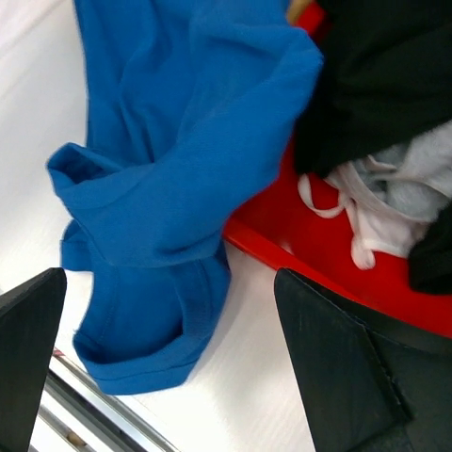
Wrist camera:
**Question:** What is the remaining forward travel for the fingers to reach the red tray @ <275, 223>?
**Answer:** Approximately 4.5 inches

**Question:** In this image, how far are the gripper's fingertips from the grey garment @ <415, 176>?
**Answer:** Approximately 7.1 inches

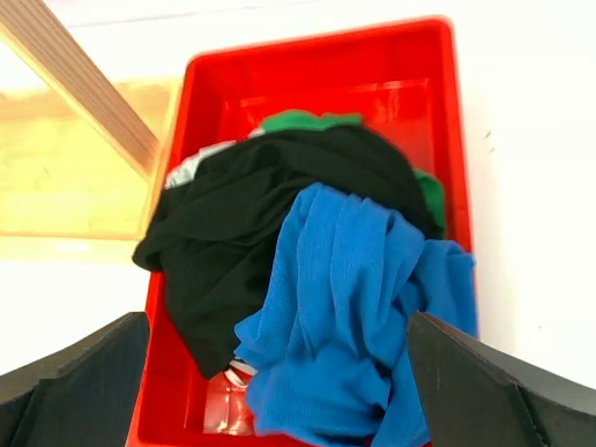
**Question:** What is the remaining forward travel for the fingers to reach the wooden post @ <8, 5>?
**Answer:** Approximately 10.9 inches

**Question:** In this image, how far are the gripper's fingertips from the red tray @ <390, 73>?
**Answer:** Approximately 17.3 inches

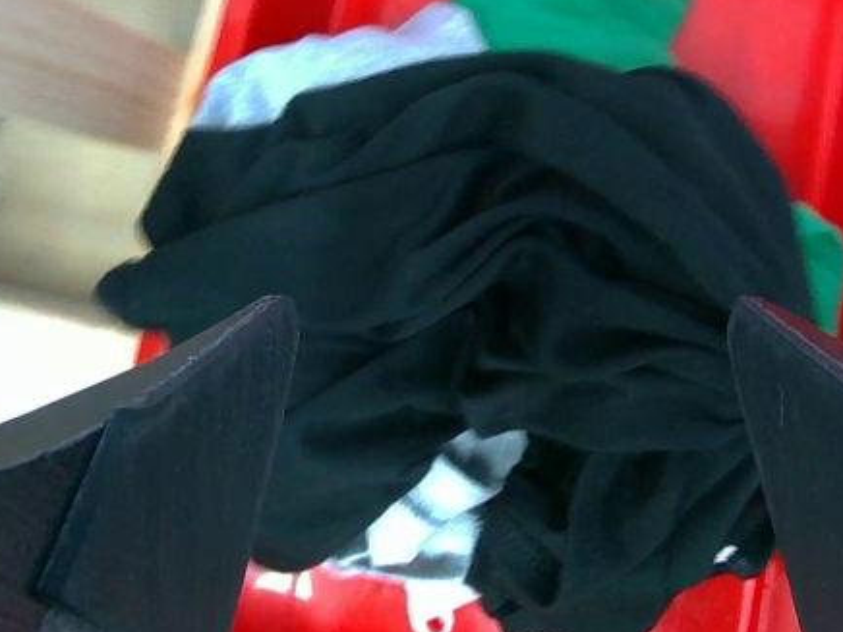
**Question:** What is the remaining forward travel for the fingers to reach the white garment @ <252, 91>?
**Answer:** Approximately 5.5 inches

